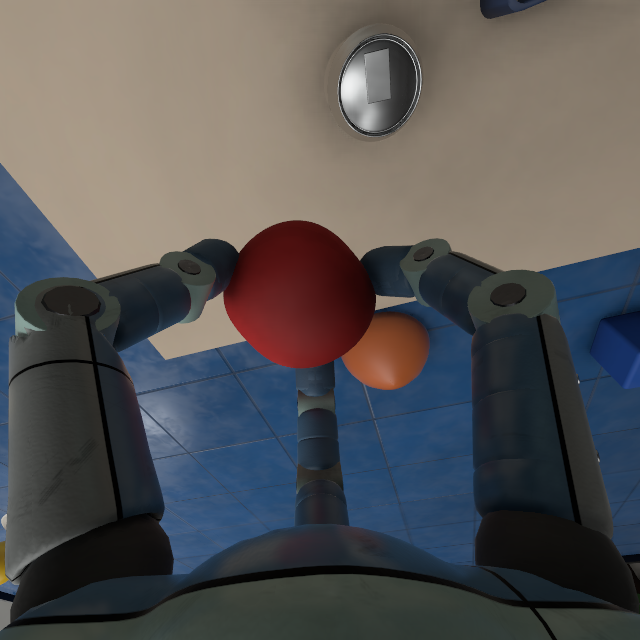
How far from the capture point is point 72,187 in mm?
305

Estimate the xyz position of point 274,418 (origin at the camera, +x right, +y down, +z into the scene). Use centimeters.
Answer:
(-7.9, 17.0, 55.4)

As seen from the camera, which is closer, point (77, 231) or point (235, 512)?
point (77, 231)

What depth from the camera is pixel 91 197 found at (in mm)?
311

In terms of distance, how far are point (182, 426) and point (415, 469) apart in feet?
1.56

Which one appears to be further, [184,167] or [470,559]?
[470,559]

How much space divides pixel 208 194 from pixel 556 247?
0.38 meters

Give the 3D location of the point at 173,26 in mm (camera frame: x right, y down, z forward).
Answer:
(-108, -217, 237)

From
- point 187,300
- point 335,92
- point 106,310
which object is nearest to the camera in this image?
point 106,310

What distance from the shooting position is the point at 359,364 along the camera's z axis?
1.350 ft

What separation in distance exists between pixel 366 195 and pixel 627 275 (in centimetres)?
34.3

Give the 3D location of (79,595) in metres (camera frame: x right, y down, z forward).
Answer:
(-0.028, 0.032, 0.037)

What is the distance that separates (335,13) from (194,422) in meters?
0.56

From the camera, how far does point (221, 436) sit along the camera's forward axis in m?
0.58

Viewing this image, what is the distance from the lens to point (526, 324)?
0.07m

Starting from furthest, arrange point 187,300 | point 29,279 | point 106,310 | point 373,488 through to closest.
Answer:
point 373,488 → point 29,279 → point 187,300 → point 106,310

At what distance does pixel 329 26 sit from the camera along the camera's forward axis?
0.783ft

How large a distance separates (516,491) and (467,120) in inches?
12.58

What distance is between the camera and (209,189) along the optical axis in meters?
0.31

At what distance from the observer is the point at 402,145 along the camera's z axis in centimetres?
28.9

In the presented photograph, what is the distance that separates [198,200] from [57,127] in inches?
4.82

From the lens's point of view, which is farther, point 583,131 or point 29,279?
point 29,279

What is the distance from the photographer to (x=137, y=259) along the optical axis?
0.35 meters
